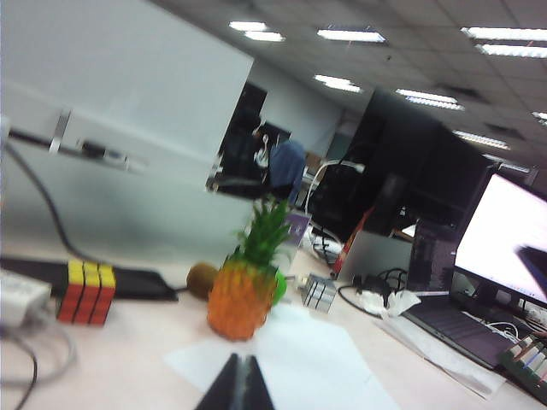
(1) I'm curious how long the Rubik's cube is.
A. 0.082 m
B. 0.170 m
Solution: A
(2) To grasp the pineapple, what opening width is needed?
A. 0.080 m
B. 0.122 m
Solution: A
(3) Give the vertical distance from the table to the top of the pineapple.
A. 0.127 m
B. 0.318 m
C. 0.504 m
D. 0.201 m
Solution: D
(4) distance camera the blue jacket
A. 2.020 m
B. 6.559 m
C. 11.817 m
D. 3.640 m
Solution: D
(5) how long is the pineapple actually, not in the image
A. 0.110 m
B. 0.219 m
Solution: B
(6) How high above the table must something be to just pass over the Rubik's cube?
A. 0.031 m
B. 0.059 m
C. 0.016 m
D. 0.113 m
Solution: B
